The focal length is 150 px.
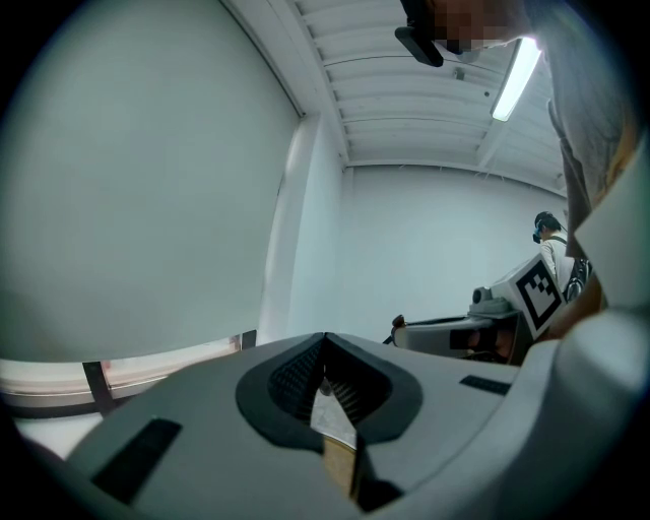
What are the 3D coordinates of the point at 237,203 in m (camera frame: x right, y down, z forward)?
(-0.461, -0.292, 0.717)

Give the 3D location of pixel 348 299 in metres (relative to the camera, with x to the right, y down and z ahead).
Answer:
(0.290, 0.489, 1.836)

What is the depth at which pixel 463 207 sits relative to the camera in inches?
62.72

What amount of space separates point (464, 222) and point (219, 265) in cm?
254.0

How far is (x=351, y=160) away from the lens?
6.525 feet

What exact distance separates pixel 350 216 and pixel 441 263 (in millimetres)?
1287

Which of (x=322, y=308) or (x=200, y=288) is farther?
(x=322, y=308)

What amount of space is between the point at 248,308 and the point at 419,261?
5.983 feet

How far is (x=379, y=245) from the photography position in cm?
184.5

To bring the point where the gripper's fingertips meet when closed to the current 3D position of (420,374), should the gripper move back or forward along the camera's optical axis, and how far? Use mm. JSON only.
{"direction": "back", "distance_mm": 60}

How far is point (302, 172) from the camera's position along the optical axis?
1063mm

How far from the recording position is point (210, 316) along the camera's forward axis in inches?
23.64

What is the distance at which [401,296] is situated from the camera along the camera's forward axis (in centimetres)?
167.8

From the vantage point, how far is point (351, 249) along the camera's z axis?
1926 mm

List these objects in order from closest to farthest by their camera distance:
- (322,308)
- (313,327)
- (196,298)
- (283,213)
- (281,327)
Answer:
(196,298) < (281,327) < (283,213) < (313,327) < (322,308)

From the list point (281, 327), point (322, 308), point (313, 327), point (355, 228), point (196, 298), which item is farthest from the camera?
point (355, 228)

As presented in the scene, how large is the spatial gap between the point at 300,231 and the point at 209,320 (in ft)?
2.371

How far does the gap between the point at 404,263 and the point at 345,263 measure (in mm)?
722

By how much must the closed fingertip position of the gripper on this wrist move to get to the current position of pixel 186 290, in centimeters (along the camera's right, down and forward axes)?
(-57.1, 7.6, 38.3)

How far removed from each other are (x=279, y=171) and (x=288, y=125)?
47.7 cm

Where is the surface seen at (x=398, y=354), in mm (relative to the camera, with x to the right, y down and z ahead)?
(36, 47, 64)

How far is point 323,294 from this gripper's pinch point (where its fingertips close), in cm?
139.6

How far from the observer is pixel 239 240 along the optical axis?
2.486 feet

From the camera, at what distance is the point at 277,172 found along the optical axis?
100.8 cm

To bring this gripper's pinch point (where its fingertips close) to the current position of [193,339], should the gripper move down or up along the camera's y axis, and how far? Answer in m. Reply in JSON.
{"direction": "down", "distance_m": 0.299}

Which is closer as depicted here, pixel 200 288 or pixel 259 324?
pixel 200 288

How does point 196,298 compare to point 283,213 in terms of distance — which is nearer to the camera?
point 196,298
